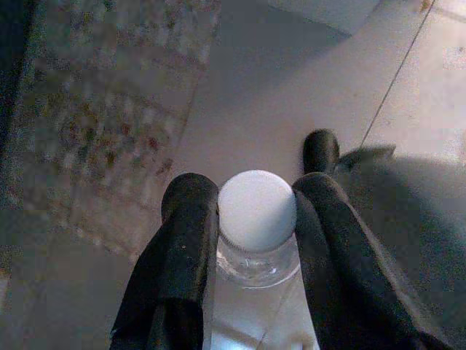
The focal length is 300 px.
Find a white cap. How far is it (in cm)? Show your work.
Pixel: (256, 200)
Edges: (257, 170), (257, 251)
Size in the image = 251 - 170 = 81 px
Actual size ≈ 2.7 cm
Distance from the camera = focal length × actual size / size in the image = 300 × 2.7 / 81 = 10.0 cm
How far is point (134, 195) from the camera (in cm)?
70.7
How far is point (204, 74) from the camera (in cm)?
63.5
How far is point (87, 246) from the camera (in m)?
0.755
